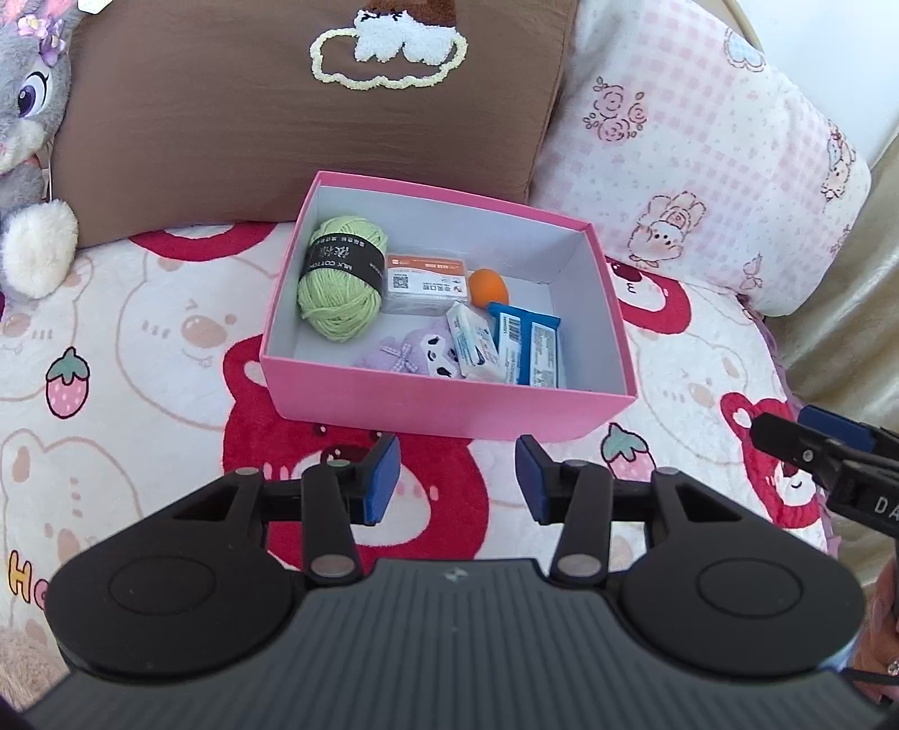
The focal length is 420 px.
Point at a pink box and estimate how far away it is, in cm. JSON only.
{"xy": [449, 401], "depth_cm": 30.1}
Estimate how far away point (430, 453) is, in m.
0.352
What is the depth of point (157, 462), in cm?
27.7
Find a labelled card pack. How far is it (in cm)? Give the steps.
Location: (424, 281)
Endpoints: (425, 314), (428, 257)
Apparent size = sqrt((428 - 425)^2 + (314 - 257)^2) = 57 px
True size ≈ 5.9 cm
Depth = focal length * true size / apparent size = 420 * 5.9 / 57 = 43.5 cm
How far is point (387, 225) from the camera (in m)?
0.405
